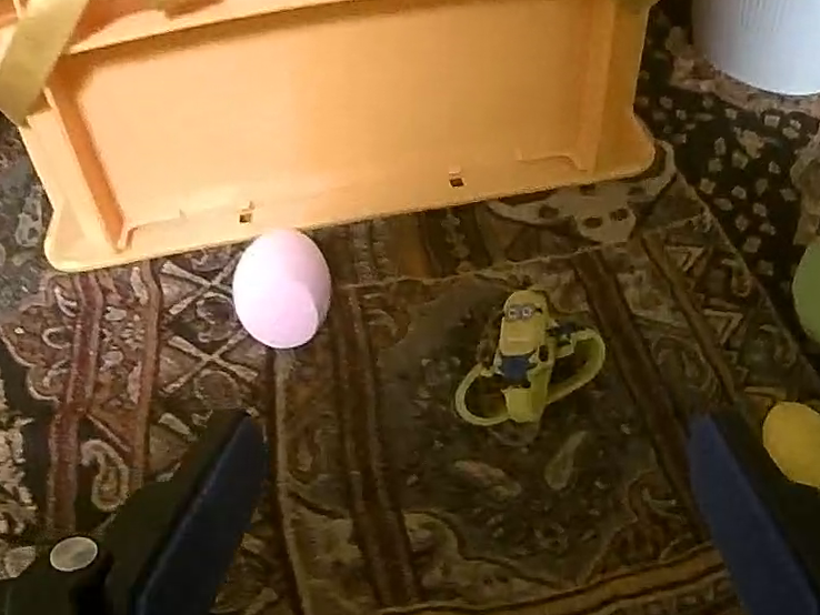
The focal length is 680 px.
### If the arm's fingers were set just wide enough for the pink egg-shaped toy at (x=282, y=303), would they be too wide for the orange crate at (x=330, y=62)?
no

### Is the arm less likely to bump nearby things while moving the pink egg-shaped toy at (x=282, y=303) than while moving the orange crate at (x=330, y=62)?
yes

### For the slowest grab of the pink egg-shaped toy at (x=282, y=303), should the gripper parked at the right or left edge of the picture be used?
right

